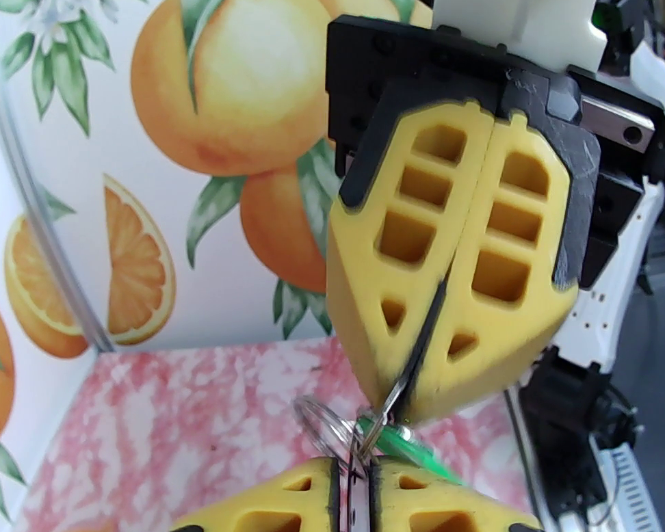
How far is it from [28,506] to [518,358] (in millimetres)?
744

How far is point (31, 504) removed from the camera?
0.501 m

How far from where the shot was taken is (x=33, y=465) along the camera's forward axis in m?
0.572

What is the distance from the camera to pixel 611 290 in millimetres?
350

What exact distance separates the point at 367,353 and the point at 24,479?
0.765m

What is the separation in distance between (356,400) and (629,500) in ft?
1.263

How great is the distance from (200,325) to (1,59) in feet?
1.994

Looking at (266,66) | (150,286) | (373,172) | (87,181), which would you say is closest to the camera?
(373,172)

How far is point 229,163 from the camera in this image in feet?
2.115

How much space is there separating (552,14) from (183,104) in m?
0.593

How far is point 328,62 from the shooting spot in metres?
0.113

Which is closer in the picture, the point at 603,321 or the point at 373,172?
the point at 373,172

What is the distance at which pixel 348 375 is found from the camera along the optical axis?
656mm

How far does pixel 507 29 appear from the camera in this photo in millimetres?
105

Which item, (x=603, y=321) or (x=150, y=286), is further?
(x=150, y=286)

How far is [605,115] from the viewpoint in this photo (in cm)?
10.3

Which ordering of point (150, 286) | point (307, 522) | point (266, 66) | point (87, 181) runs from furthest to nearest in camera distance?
1. point (150, 286)
2. point (87, 181)
3. point (266, 66)
4. point (307, 522)

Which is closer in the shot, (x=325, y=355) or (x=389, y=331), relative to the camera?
(x=389, y=331)

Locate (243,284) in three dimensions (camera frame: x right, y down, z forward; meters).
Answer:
(-0.147, 0.032, 0.756)

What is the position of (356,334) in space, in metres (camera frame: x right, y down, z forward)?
(0.004, 0.013, 0.085)

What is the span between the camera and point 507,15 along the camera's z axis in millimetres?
102

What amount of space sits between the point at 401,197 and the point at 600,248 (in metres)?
0.081

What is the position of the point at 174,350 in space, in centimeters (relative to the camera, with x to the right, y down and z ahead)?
(-28.2, 15.1, 77.8)
